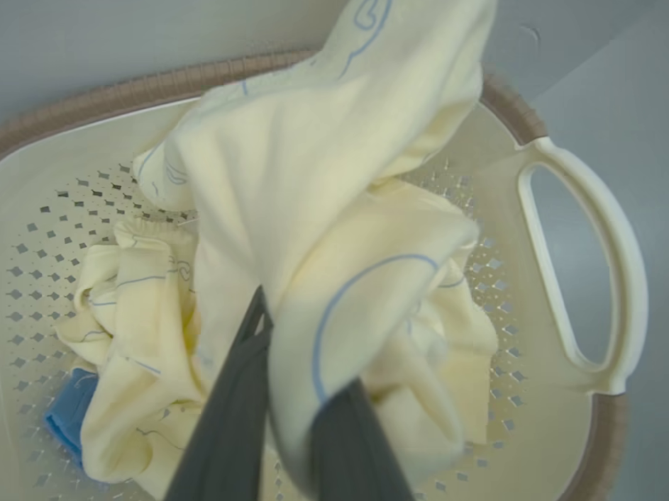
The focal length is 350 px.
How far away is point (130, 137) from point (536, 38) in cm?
21.1

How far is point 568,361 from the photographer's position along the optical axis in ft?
0.560

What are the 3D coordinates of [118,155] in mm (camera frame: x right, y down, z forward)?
(-113, -50, 167)

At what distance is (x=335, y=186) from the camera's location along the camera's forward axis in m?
0.090

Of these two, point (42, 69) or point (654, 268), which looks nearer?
point (42, 69)

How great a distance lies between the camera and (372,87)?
93 millimetres

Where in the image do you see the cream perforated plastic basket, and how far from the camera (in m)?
[51,122], 0.141 m

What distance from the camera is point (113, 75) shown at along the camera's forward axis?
0.423 feet

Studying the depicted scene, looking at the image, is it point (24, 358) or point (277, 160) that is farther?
point (24, 358)

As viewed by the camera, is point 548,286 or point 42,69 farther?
point 548,286

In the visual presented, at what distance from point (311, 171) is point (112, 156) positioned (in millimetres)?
136

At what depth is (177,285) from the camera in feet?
0.670

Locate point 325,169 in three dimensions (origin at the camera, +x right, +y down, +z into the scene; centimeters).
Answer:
(-0.3, -2.1, 9.0)

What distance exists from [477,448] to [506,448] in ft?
0.060

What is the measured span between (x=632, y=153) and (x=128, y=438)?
515mm

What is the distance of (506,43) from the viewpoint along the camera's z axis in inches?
7.07

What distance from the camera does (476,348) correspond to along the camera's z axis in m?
0.201

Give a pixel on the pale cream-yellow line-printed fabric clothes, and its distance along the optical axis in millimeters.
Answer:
(291, 172), 93 millimeters

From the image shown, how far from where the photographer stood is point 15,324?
0.175 meters
